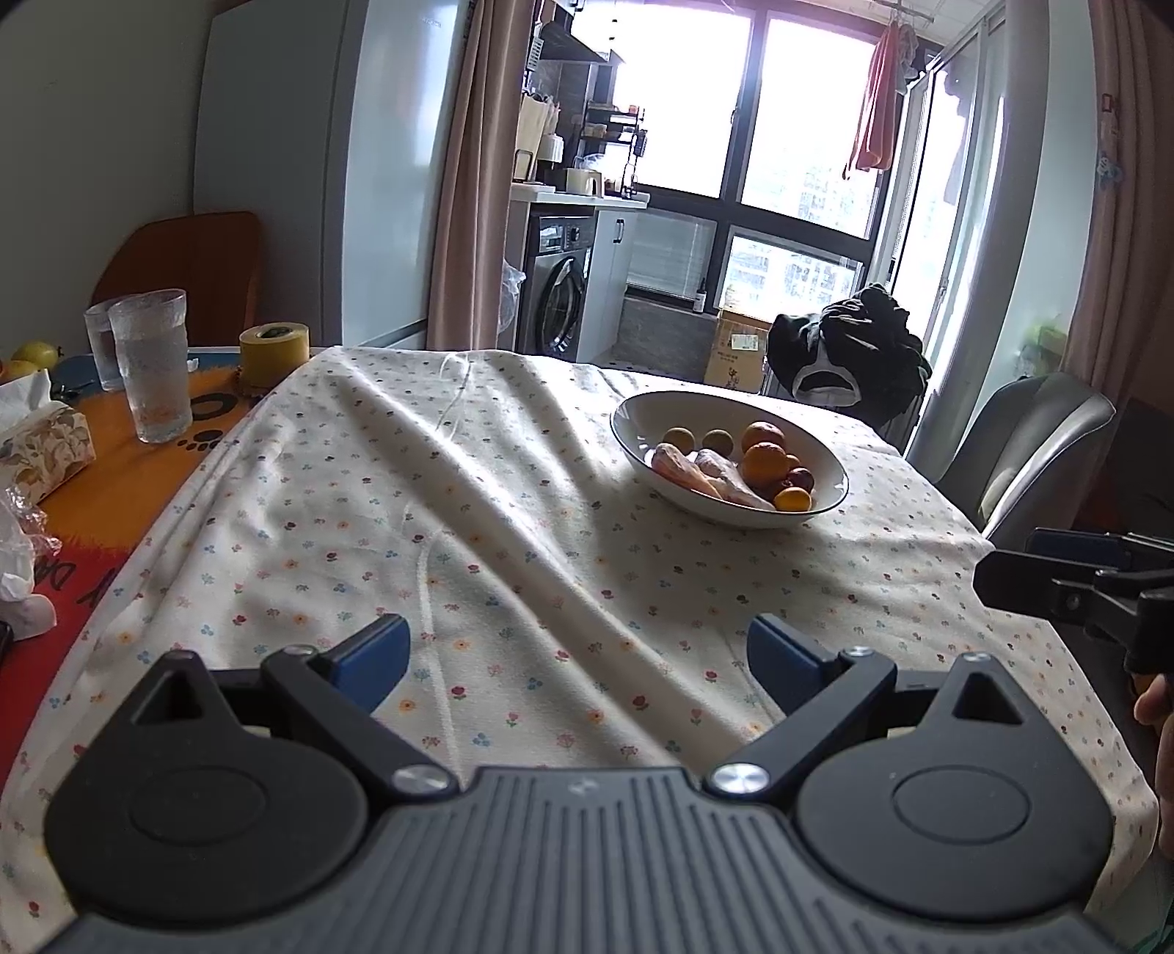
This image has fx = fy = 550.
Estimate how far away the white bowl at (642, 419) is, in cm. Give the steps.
Actual size ≈ 20.2 cm
Edges: (612, 411), (834, 506)
Size in the image = sqrt((834 - 612)^2 + (506 - 411)^2) = 241 px
Distance = focal length * actual size / size in the image = 550 * 20.2 / 241 = 46.1 cm
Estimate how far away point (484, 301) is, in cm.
140.1
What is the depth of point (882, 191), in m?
2.127
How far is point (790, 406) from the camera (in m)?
0.667
